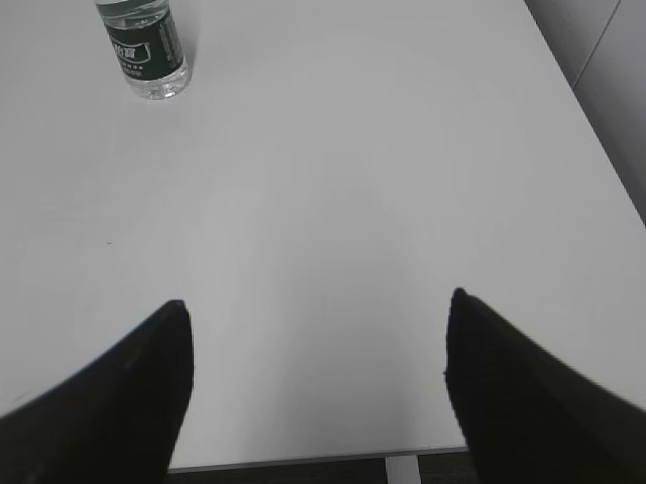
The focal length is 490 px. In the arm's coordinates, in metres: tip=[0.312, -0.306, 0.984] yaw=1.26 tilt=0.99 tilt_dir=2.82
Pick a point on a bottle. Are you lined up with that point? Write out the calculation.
Bottle: pixel (139, 25)
Where the gripper would land if it went straight down: (312, 455)
Offset right in the picture ~ -0.142 m
Offset up in the picture ~ 0.323 m
Picture right, in the arm's axes = (cos(yaw), sin(yaw)) = (cos(1.26), sin(1.26)) = (0.306, 0.952)
Picture up, in the arm's axes = (-sin(yaw), cos(yaw)) = (-0.952, 0.306)
Move = offset right * picture right + offset up * picture up = -0.142 * (0.306, 0.952) + 0.323 * (-0.952, 0.306) = (-0.351, -0.036) m
New position = tip + move = (0.312, -0.306) + (-0.351, -0.036) = (-0.039, -0.342) m
Length of the move = sqrt((-0.351)**2 + (-0.036)**2) = 0.353 m
Lined up (within 0.02 m)? 0.353 >= 0.02, so no
